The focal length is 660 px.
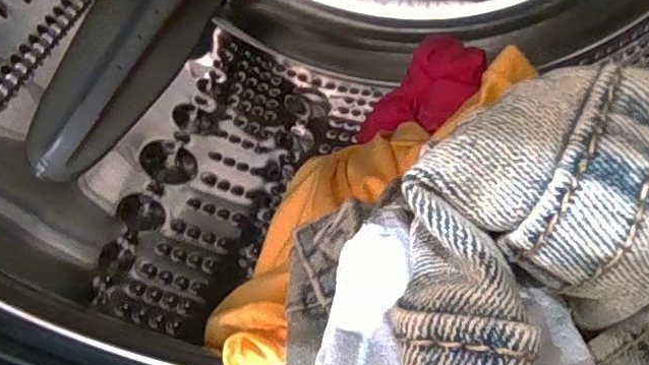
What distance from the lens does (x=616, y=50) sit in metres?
0.524

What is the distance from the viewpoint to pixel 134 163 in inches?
19.43

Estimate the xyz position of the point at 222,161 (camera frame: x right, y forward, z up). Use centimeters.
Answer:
(-8.0, 53.2, 1.6)

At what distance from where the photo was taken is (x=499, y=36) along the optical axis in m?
0.598

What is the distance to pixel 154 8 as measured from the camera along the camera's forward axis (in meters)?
0.550

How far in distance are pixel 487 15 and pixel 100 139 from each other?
14.02 inches

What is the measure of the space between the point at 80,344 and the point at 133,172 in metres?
0.223

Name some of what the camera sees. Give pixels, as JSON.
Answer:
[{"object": "orange garment", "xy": [331, 186]}]

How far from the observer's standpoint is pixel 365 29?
63.7cm

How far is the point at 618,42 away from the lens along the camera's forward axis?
0.527 metres

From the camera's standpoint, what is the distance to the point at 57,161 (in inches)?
17.58

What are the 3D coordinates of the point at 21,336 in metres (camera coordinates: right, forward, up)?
(-0.126, 0.280, -0.065)

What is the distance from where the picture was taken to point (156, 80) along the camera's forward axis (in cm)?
53.4
